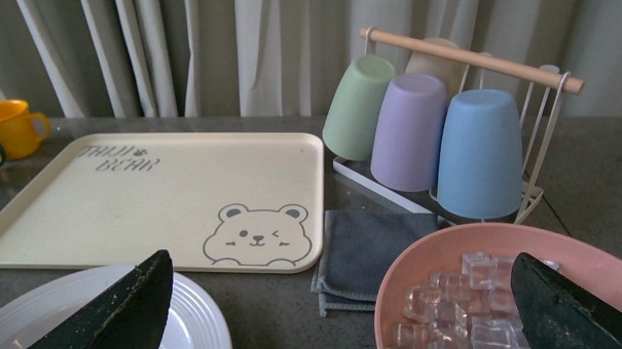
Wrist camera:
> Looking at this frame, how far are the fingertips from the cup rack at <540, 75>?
roughly 0.352 metres
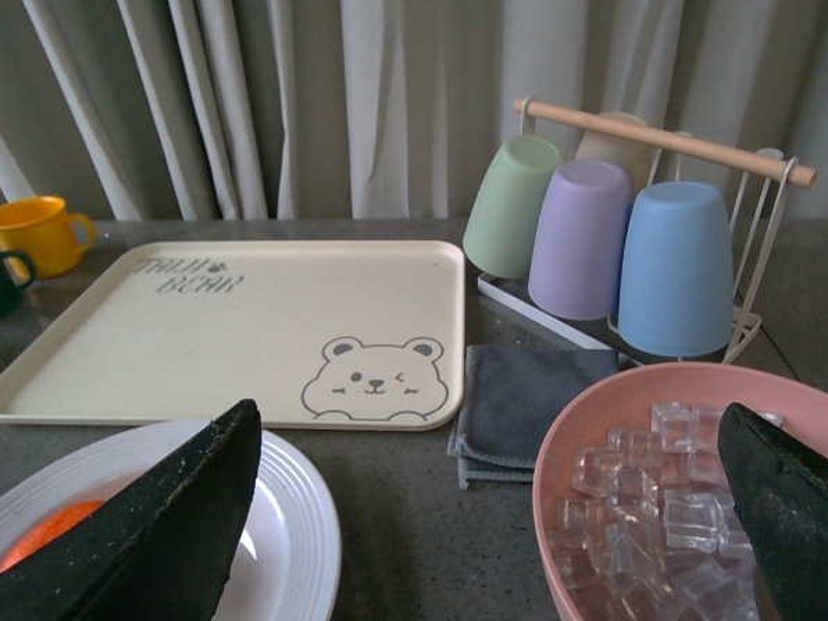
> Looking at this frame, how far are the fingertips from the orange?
roughly 0.323 metres
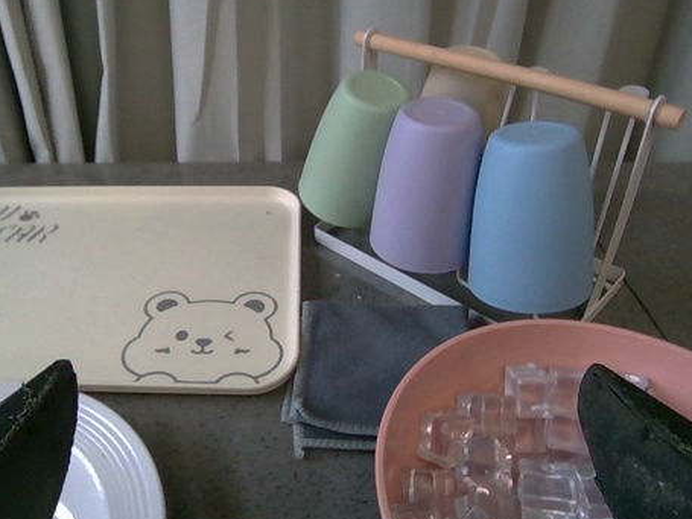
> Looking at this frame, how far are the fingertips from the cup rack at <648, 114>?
roughly 0.341 metres
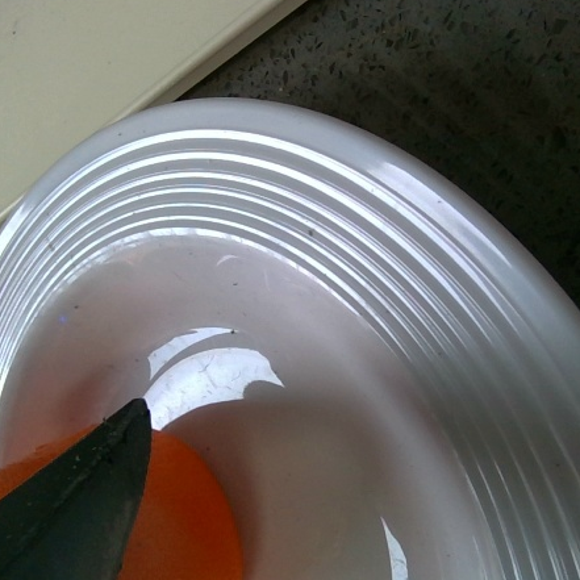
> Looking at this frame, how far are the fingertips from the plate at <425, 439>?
roughly 0.014 metres
